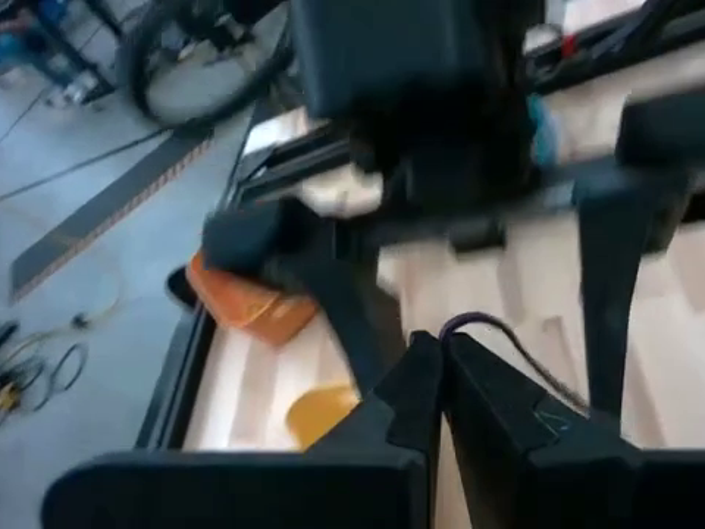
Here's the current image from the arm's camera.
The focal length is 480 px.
**Depth estimate for the surface at 319,157, please. [cm]**
The surface at 319,157 appears at a camera distance of 62.2 cm.

**Depth estimate for the surface at 476,412, please. [cm]**
The surface at 476,412 appears at a camera distance of 7.5 cm.

**Depth estimate for the surface at 646,84, please. [cm]**
The surface at 646,84 appears at a camera distance of 44.8 cm.

**Depth estimate for the surface at 9,147, please. [cm]**
The surface at 9,147 appears at a camera distance of 464.4 cm.

**Depth estimate for the surface at 563,296, please. [cm]**
The surface at 563,296 appears at a camera distance of 36.3 cm.

**Depth estimate for the surface at 620,384, please. [cm]**
The surface at 620,384 appears at a camera distance of 12.4 cm.

**What's the distance to the surface at 44,312 from the camera position? [cm]**
Along the camera's viewing axis, the surface at 44,312 is 263.1 cm out.

